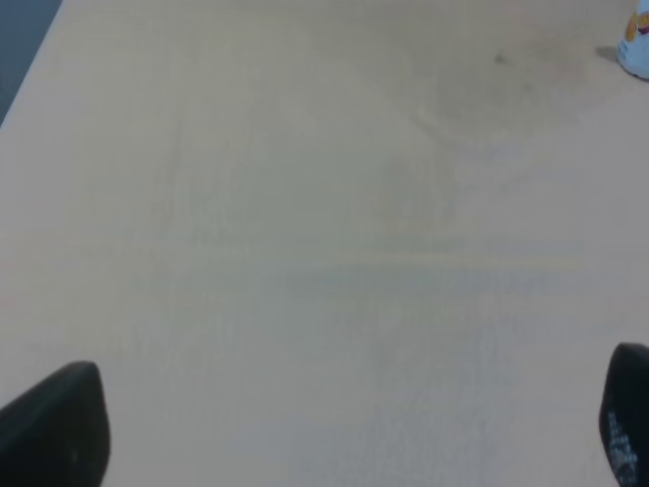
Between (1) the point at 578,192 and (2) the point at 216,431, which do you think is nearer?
(2) the point at 216,431

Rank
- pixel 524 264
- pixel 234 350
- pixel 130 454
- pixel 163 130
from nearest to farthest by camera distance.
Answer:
pixel 130 454
pixel 234 350
pixel 524 264
pixel 163 130

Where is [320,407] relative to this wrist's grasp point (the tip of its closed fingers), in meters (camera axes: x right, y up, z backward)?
(-0.009, -0.062, -0.230)

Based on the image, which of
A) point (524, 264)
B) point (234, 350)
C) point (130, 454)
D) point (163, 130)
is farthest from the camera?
point (163, 130)

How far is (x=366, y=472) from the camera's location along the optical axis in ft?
1.101

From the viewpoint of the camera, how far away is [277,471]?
333 mm

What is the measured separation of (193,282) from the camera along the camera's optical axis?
39.2 centimetres

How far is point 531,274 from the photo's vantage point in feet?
1.330

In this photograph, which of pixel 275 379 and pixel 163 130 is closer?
pixel 275 379

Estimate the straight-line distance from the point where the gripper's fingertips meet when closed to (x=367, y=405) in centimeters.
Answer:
24.0

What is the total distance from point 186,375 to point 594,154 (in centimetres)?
33.1

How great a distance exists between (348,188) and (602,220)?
178 mm

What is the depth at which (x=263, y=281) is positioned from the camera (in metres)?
0.395

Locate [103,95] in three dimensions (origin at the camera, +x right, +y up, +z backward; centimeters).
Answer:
(-17.1, 11.5, -47.0)

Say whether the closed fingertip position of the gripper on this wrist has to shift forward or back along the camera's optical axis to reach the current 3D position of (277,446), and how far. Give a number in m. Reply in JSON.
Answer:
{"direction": "forward", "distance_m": 0.217}

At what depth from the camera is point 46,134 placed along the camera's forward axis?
1.470 ft

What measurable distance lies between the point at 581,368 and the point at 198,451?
0.752 feet

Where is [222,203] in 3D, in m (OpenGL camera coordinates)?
(-0.075, 0.030, -0.425)

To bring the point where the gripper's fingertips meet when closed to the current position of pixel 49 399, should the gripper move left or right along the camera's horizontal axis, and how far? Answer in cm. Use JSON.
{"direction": "left", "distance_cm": 5.1}

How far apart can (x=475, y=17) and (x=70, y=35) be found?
0.338m

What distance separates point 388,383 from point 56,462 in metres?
0.274

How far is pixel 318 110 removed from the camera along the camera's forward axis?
0.474m

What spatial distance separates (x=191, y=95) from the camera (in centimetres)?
47.5

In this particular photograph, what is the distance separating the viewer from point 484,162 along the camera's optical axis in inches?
17.87

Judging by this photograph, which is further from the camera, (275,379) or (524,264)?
(524,264)

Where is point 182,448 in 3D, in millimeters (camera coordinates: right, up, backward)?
(-81, -110, -338)

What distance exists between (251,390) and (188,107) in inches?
8.98
